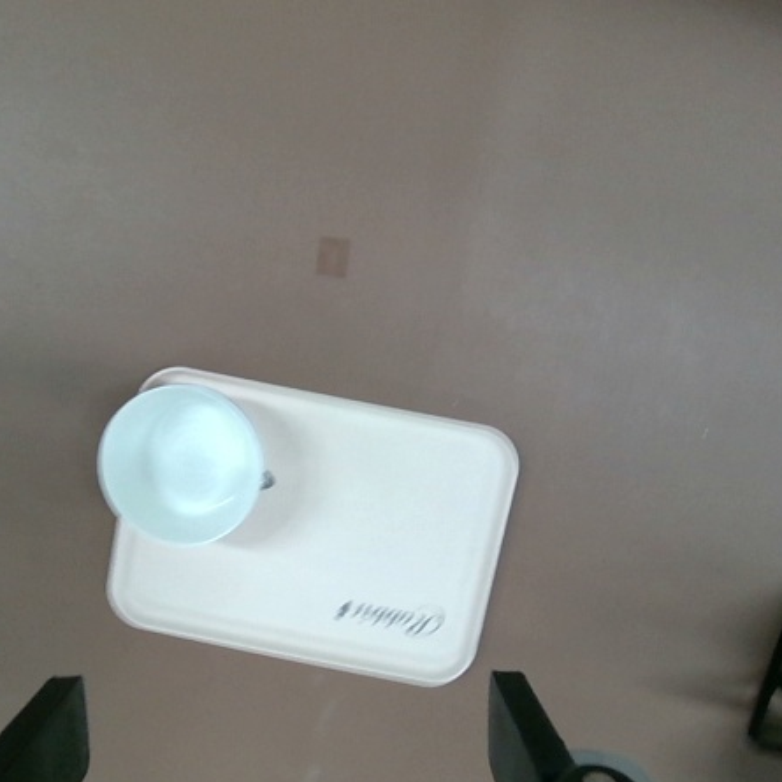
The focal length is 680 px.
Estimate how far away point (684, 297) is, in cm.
52.3
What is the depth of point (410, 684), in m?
0.573
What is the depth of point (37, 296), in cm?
53.8
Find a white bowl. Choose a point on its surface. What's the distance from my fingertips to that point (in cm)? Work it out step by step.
Where the fingertips would meet: at (291, 686), depth ≈ 16.4 cm
White bowl: at (178, 448), depth ≈ 53.3 cm
Forward = object depth - fingertip depth = 53.3 - 16.4 = 36.9 cm
Right of the fingertips ≈ -11.1 cm
Down from the fingertips ≈ -4.7 cm
Distance = sqrt(forward^2 + right^2 + down^2) = sqrt(36.9^2 + (-11.1)^2 + (-4.7)^2) = 38.8 cm
